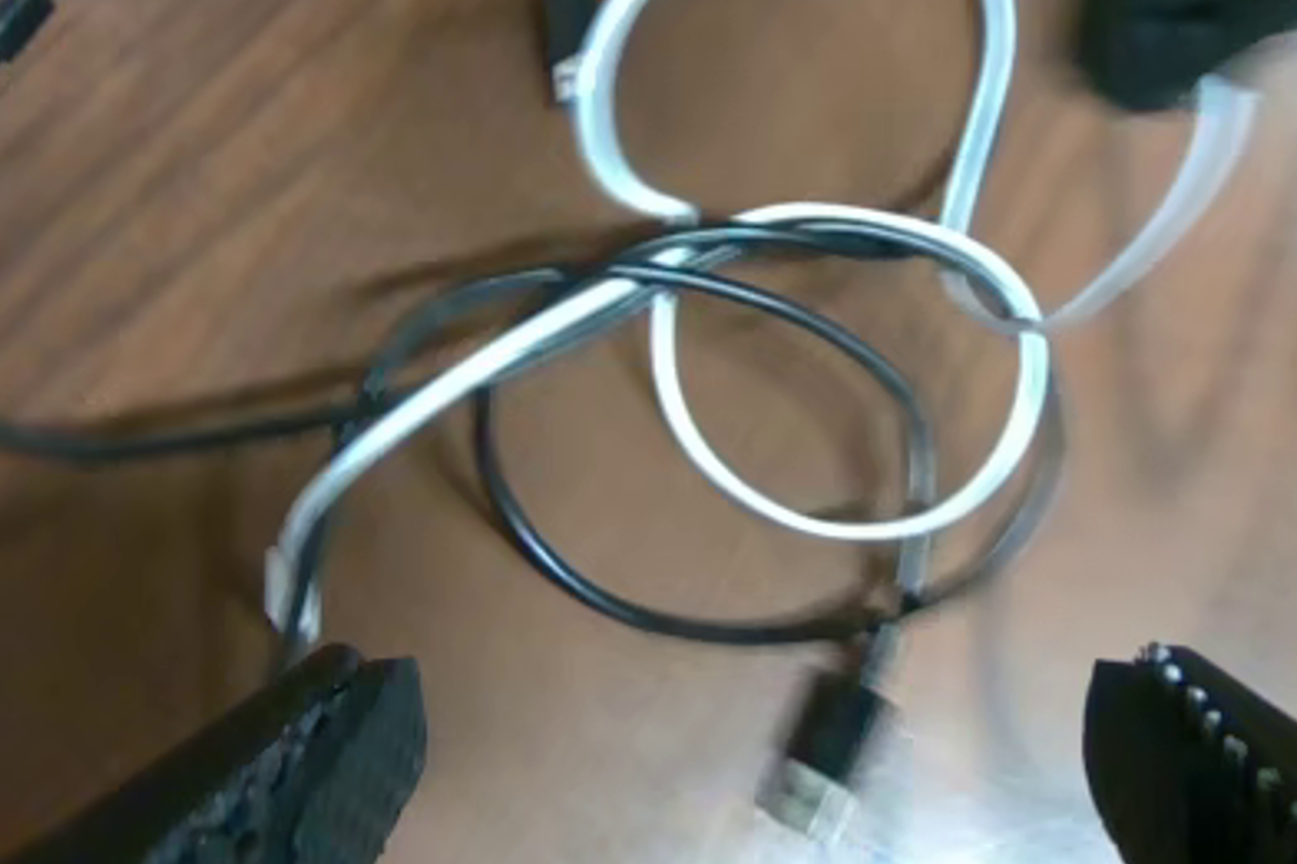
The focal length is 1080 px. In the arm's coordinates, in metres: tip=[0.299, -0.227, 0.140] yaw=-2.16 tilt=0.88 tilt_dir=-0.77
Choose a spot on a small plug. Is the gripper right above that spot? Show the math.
Small plug: at (14, 18)
Spot straight below the gripper: (606, 754)
Offset right in the picture ≈ -0.154 m
Offset up in the picture ≈ 0.162 m
Picture right, in the arm's axes = (cos(yaw), sin(yaw)) = (cos(-2.16), sin(-2.16)) = (-0.556, -0.831)
Picture up, in the arm's axes = (-sin(yaw), cos(yaw)) = (0.831, -0.556)
Move = offset right * picture right + offset up * picture up = -0.154 * (-0.556, -0.831) + 0.162 * (0.831, -0.556) = (0.220, 0.038) m
New position = tip + move = (0.299, -0.227) + (0.220, 0.038) = (0.519, -0.189) m
Length of the move = sqrt(0.220^2 + 0.038^2) = 0.223 m
Lined up (within 0.02 m)? 0.223 >= 0.02, so no
